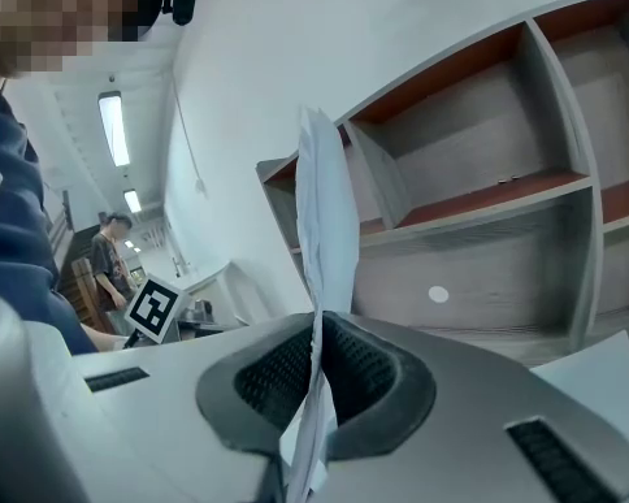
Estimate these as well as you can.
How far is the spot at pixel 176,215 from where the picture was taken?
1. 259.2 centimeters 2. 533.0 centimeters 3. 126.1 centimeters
1

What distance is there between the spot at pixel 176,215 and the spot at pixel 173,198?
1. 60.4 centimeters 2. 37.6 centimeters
2

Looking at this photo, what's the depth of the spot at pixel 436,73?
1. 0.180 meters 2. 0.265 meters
1

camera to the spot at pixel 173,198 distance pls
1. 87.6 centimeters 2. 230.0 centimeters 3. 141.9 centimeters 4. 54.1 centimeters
2

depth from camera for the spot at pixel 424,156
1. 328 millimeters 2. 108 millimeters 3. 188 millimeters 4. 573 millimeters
1

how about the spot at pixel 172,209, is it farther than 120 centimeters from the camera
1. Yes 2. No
1

